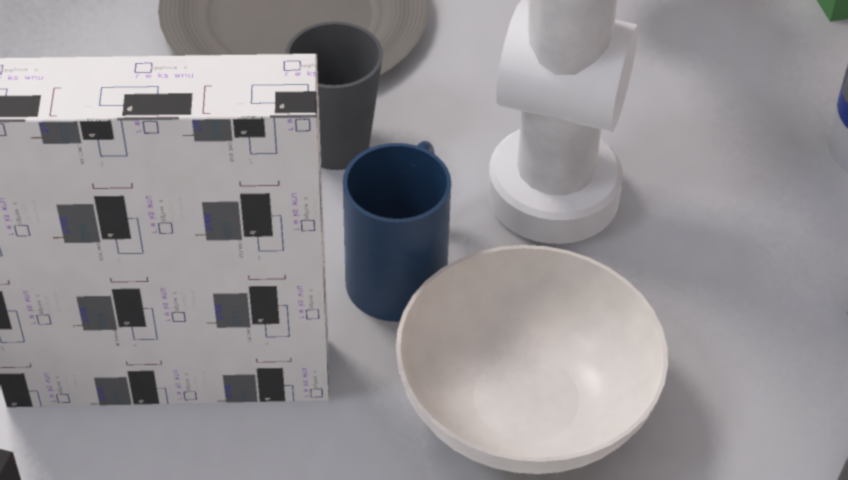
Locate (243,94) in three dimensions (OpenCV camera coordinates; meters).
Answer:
(-0.106, -0.085, 0.992)

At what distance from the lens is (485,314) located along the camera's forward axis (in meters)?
1.222

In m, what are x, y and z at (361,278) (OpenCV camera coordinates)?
(-0.045, 0.028, 1.218)

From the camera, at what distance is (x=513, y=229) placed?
1.294 meters

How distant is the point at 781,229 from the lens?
130.8cm

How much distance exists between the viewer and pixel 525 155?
1.269m

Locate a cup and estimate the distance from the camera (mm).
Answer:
[346, 102], 1274 mm

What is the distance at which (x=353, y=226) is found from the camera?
1184mm

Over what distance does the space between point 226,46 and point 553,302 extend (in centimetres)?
39.0

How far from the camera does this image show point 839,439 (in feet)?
3.868

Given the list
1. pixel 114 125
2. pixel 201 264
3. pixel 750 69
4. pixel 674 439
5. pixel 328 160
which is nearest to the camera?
pixel 114 125

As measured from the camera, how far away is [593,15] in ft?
3.720

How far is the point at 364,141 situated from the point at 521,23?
0.195m

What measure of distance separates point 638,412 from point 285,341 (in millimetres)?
245

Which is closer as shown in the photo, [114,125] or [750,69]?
[114,125]

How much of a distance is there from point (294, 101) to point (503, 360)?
311 millimetres

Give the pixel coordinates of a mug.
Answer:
[394, 245]

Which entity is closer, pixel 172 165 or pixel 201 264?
pixel 172 165

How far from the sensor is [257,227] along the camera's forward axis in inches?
41.41
